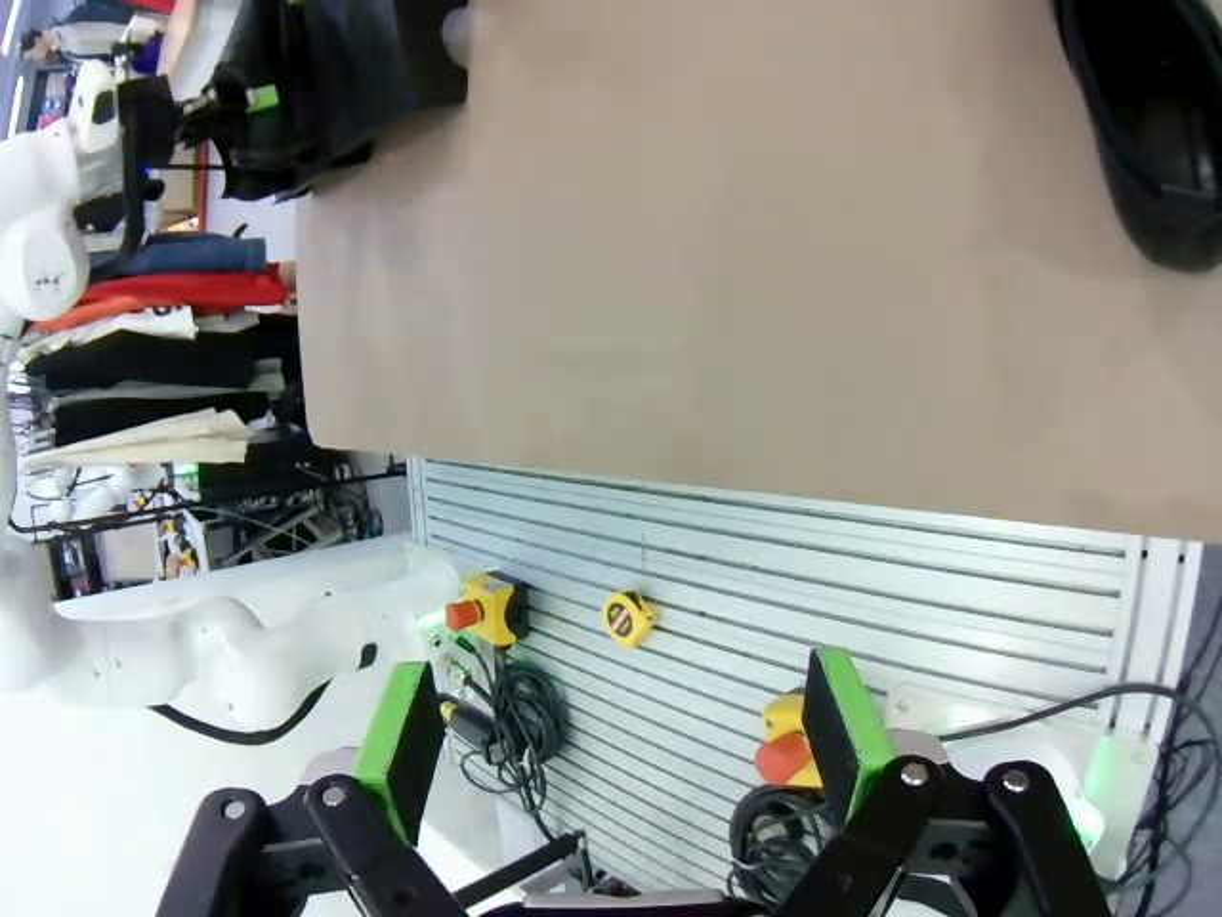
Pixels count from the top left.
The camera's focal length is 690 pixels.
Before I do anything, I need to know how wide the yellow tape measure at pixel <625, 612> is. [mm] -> 59
